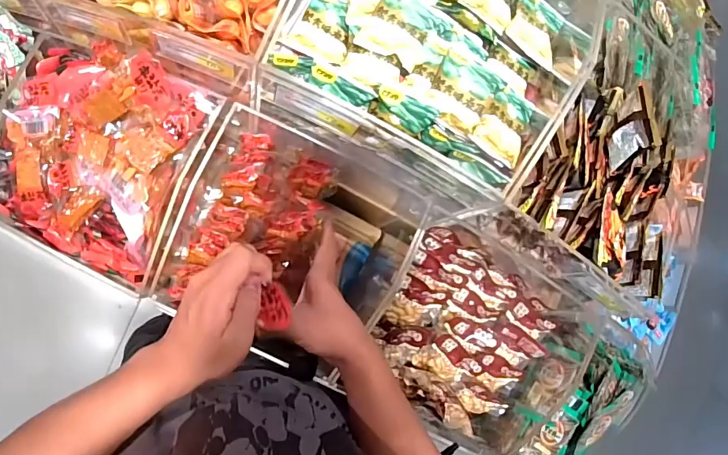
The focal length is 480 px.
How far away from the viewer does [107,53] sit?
1.376ft

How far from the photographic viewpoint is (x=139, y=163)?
0.438 metres

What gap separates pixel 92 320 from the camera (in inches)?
51.73

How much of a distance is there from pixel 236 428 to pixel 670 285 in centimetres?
77.1

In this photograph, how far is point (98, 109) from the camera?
43.9 cm

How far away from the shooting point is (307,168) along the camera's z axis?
52.6 cm

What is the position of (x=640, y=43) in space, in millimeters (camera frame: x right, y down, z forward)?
(350, -238, 498)

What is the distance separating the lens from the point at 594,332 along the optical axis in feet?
1.931

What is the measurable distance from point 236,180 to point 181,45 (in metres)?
0.167

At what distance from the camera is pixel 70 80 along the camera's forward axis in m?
0.451

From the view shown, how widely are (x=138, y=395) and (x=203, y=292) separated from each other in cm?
10.5

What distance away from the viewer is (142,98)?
43.0 centimetres

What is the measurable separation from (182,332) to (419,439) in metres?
0.234

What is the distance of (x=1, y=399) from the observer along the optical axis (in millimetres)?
1133

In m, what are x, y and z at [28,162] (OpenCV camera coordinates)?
(-0.367, -0.089, 0.446)

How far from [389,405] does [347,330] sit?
8.5 cm

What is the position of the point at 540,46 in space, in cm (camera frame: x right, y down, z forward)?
(17.6, -17.8, 42.6)
